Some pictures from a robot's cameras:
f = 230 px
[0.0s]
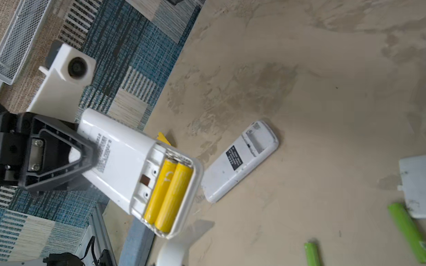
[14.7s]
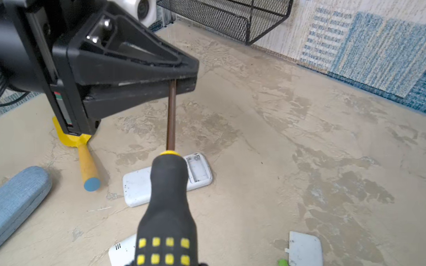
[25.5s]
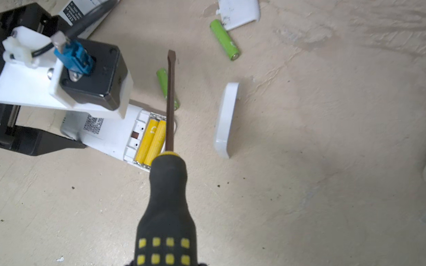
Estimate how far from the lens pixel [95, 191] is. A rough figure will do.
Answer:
Roughly 22 cm.
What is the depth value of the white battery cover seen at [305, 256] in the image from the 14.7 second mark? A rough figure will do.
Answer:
Roughly 29 cm.
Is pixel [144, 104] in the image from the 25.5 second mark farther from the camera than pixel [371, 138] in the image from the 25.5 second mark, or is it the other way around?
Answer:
Pixel [144, 104] in the image from the 25.5 second mark.
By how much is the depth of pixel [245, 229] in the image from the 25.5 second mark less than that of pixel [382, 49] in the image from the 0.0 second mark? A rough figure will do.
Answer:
10 cm.
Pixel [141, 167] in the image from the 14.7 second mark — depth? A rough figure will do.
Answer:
Roughly 37 cm.
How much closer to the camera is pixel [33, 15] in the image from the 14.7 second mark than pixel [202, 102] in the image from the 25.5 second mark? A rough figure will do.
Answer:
12 cm.
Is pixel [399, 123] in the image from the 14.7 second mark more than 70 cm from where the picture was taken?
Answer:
No.
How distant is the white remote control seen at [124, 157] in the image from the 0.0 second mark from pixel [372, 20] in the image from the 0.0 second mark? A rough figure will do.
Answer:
Roughly 32 cm.
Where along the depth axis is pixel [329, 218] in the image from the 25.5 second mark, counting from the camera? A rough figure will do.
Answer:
Roughly 19 cm.
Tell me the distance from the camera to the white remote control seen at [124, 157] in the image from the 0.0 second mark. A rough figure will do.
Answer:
Roughly 16 cm.
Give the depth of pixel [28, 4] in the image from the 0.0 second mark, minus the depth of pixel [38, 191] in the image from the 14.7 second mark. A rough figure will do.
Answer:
19 cm.
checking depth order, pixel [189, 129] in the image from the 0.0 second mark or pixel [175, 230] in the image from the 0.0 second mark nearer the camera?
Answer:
Pixel [175, 230] in the image from the 0.0 second mark.
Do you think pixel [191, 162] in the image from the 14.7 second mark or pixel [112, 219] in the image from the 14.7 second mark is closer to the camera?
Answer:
Pixel [112, 219] in the image from the 14.7 second mark.
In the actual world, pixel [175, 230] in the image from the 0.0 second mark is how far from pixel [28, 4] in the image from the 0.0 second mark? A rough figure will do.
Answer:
Roughly 63 cm.
